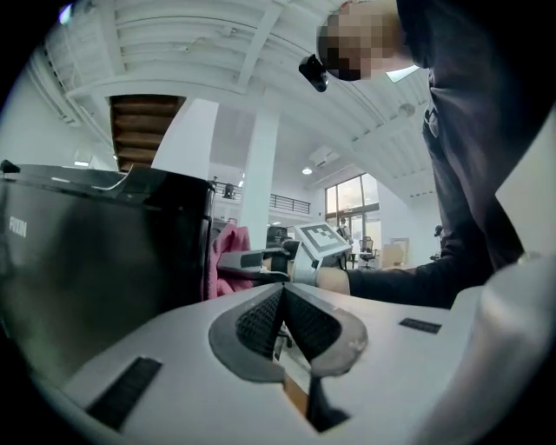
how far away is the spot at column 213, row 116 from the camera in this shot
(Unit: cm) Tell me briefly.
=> Roughly 229 cm from the viewpoint.
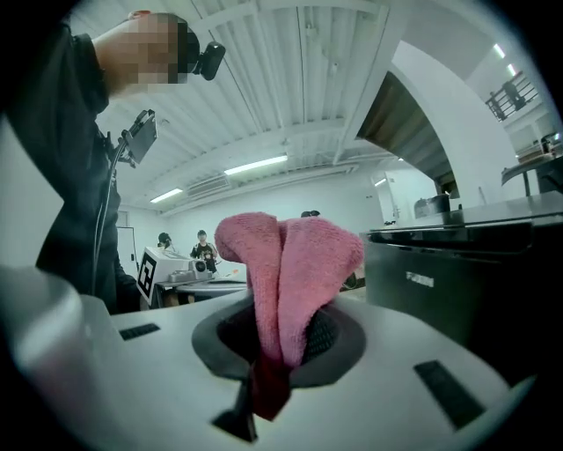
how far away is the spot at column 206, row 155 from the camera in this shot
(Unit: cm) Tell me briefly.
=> Roughly 229 cm from the viewpoint.
